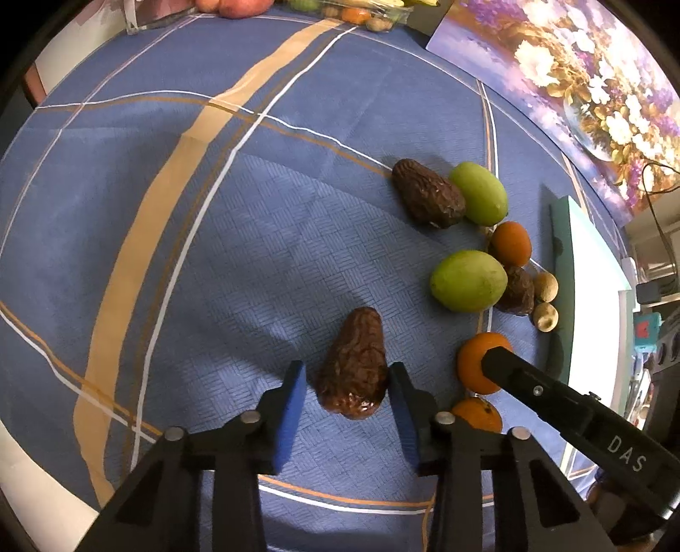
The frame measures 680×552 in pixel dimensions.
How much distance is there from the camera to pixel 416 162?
0.150 meters

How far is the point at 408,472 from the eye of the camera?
0.435 ft

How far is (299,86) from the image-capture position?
158 mm

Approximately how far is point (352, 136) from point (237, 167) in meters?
0.083

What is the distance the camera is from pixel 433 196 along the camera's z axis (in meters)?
0.139

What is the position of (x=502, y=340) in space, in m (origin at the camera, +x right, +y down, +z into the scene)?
(0.099, 0.026, 0.139)

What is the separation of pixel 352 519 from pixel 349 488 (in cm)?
2.6

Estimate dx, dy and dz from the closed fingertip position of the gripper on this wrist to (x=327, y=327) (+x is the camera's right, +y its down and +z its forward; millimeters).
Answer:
(-9, -20, 5)

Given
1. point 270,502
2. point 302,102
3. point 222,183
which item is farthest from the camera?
point 302,102

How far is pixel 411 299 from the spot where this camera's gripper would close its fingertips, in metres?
0.056

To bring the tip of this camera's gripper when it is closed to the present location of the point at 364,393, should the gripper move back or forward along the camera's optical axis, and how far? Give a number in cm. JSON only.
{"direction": "back", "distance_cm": 2.4}

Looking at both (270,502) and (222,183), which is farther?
(222,183)

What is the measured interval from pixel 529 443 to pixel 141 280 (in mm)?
186

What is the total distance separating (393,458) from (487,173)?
0.198 metres

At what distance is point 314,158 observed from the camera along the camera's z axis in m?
0.149

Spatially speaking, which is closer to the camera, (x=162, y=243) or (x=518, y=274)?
(x=162, y=243)

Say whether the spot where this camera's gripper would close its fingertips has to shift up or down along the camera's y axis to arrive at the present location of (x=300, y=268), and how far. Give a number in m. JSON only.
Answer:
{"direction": "up", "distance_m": 0.050}

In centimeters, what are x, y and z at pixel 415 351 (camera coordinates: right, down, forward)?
(4.1, 3.1, 14.6)

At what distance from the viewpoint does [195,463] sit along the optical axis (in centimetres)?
6.0

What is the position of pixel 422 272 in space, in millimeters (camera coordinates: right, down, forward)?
(48, -16, 156)

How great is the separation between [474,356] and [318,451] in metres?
0.104

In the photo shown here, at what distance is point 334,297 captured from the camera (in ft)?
0.456

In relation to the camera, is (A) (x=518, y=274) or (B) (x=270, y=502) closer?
(B) (x=270, y=502)

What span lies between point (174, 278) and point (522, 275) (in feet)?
0.702

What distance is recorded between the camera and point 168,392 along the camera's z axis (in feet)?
0.352

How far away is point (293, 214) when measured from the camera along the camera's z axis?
140mm

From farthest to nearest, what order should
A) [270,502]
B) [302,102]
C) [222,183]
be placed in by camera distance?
1. [302,102]
2. [222,183]
3. [270,502]
